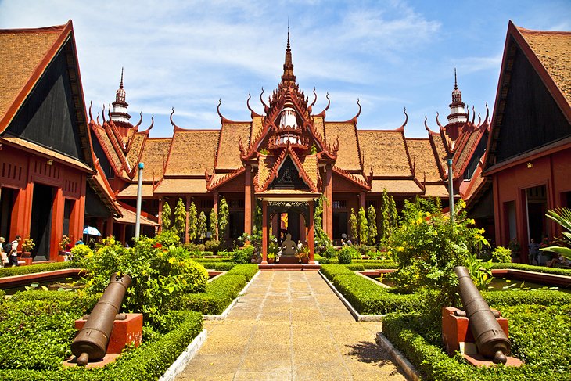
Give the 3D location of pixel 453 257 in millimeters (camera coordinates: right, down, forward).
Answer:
(2026, 812, 5266)

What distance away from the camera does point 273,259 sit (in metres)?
19.0

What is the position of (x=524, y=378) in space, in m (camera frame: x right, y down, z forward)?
(1.97, 1.55, 3.59)

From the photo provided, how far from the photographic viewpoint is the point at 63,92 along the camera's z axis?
17.7 meters

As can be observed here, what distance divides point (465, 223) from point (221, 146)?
83.7 ft

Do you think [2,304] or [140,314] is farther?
[2,304]

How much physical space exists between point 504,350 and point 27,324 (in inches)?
204

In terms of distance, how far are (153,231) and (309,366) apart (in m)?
27.3

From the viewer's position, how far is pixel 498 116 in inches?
746

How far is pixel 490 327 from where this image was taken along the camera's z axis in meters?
4.17

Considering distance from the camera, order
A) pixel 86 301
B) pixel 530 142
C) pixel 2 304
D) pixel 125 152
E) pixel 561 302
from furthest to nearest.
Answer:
pixel 125 152 > pixel 530 142 > pixel 561 302 > pixel 2 304 > pixel 86 301

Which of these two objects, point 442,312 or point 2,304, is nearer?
point 442,312

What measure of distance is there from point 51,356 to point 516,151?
17.9 m

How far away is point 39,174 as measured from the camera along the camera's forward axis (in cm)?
1548

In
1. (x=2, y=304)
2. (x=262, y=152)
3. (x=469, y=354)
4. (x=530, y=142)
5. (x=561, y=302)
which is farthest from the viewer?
(x=262, y=152)

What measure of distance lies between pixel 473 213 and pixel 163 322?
65.8ft

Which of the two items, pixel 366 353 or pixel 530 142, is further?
pixel 530 142

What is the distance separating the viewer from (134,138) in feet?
112

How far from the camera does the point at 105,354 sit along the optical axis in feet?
14.0

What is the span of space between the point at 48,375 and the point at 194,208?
73.6 feet

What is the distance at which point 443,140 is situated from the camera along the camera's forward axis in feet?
102

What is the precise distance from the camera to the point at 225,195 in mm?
27141

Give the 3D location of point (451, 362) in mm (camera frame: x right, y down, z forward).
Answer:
(1510, 1563, 3961)
